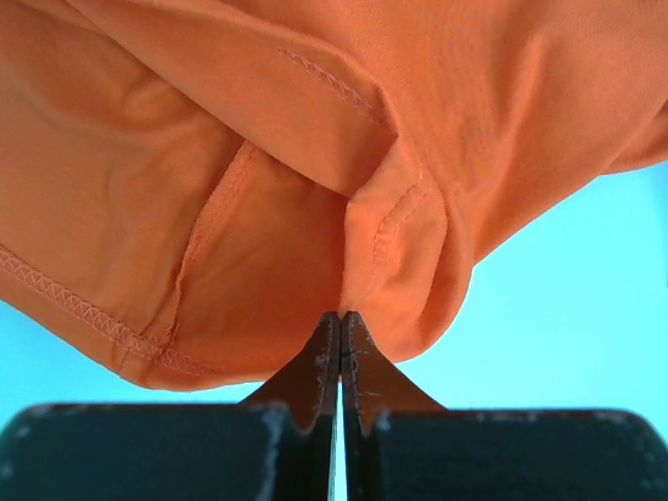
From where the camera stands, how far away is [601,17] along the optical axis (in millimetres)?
137

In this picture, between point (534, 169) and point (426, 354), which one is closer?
point (534, 169)

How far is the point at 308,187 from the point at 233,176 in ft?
0.083

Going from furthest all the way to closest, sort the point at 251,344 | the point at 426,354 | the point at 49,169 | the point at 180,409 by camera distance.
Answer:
the point at 426,354 > the point at 251,344 > the point at 49,169 > the point at 180,409

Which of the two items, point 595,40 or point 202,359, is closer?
point 595,40

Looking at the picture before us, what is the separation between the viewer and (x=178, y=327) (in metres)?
0.176

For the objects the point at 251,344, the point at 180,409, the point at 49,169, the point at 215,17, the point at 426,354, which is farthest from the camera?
the point at 426,354

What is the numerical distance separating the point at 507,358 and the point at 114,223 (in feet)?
0.558

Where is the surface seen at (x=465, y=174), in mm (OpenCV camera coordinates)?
(43, -25, 155)

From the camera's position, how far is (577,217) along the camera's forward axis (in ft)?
0.619

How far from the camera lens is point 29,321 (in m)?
0.173

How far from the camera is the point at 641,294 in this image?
0.209 m

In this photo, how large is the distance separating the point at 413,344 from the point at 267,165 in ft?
0.282

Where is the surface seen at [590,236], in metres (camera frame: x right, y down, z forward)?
(0.106, -0.006, 0.193)

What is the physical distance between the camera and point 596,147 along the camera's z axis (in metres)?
0.148

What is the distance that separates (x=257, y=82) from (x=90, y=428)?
0.407 feet

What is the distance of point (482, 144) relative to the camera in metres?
0.152

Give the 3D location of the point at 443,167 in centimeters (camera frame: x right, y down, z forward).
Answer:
(3.6, -2.7, 15.4)

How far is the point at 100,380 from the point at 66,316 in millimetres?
33

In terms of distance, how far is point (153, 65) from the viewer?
0.453ft

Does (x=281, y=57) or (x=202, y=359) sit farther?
(x=202, y=359)

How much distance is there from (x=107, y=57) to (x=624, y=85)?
155 millimetres

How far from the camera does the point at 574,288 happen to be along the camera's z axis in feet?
0.662
